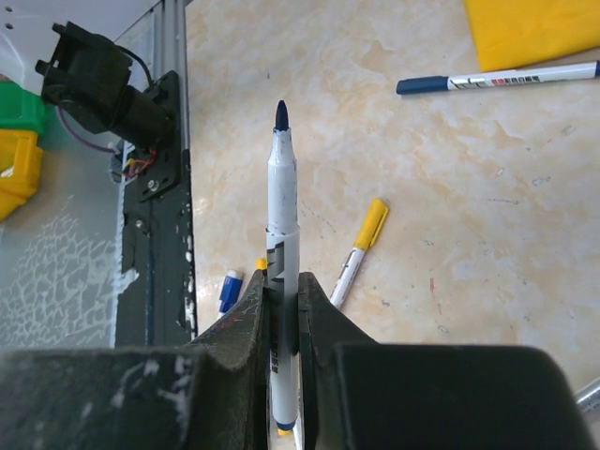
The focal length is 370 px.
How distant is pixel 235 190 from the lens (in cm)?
39.0

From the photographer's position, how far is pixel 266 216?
1.168 feet

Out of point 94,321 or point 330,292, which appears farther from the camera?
point 94,321

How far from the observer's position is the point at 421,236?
26.9 centimetres

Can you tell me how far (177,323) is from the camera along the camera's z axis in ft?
1.215

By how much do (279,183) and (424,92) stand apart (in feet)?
0.818

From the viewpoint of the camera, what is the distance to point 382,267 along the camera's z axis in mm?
278

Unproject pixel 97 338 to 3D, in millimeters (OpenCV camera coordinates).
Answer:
(-236, 129, 423)

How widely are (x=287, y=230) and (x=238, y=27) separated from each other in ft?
1.538

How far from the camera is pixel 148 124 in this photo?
0.450 metres

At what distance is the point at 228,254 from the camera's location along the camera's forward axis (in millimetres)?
366

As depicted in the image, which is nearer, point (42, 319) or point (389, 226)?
point (389, 226)

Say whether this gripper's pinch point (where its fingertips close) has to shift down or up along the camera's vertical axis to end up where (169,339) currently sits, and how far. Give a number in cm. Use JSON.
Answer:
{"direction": "down", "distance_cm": 9.3}

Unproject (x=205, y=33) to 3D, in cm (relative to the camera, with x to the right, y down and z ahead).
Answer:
(-13.6, -28.2, 52.8)

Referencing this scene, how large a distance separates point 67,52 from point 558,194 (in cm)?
45.1

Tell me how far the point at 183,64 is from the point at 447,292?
1.585 feet

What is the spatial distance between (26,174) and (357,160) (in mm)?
605

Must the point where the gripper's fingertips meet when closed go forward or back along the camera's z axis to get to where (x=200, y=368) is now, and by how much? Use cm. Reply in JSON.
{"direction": "back", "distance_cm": 11.6}

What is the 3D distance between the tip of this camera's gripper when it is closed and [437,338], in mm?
143

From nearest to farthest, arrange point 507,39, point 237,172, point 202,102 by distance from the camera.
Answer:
point 507,39 → point 237,172 → point 202,102

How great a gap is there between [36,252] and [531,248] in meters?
0.665

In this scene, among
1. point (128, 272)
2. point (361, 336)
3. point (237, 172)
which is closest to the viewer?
point (361, 336)

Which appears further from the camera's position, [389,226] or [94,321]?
[94,321]

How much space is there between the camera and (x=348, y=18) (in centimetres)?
38.2

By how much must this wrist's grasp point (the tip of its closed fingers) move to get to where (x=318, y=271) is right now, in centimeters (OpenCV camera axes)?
(1.9, 1.6, 15.8)

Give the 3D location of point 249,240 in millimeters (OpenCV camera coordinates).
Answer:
(-49, 12, 357)

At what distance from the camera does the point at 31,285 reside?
0.549m
